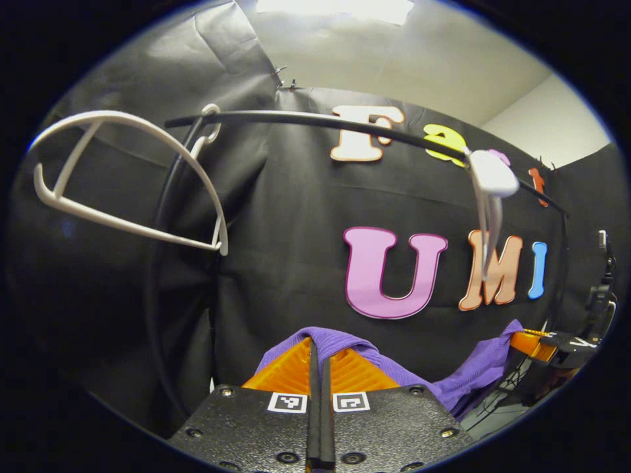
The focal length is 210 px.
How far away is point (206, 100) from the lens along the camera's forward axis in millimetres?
339

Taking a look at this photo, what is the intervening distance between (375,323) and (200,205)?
576mm

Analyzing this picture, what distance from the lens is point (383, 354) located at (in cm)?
51.3

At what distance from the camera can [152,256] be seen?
0.163 m

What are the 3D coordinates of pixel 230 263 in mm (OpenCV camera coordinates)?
(-231, 83, 533)

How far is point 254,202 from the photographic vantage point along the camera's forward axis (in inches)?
22.70

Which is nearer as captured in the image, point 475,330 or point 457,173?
point 475,330

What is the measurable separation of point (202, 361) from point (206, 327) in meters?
0.123

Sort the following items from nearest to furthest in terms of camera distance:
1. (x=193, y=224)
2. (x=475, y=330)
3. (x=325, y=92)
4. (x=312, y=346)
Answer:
(x=312, y=346)
(x=193, y=224)
(x=475, y=330)
(x=325, y=92)

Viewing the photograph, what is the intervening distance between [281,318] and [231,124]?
60.6 cm

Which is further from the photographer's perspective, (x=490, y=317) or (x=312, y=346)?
(x=490, y=317)

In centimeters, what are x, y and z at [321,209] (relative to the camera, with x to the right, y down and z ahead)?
(1.7, -9.1, 62.8)

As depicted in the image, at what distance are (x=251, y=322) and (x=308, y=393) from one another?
1.639 feet

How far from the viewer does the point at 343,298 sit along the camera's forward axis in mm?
560

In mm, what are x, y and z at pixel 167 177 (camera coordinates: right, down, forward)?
(-159, -73, 176)

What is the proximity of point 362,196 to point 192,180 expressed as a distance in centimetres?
47.9

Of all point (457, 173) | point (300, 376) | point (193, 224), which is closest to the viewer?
point (300, 376)

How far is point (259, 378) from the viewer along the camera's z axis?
8.0 centimetres

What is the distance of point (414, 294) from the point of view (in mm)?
559

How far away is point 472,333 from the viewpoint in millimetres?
504

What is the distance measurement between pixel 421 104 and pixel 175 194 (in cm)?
122.8

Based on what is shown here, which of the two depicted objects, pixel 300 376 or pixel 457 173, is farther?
pixel 457 173

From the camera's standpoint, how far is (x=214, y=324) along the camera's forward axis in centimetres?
49.9
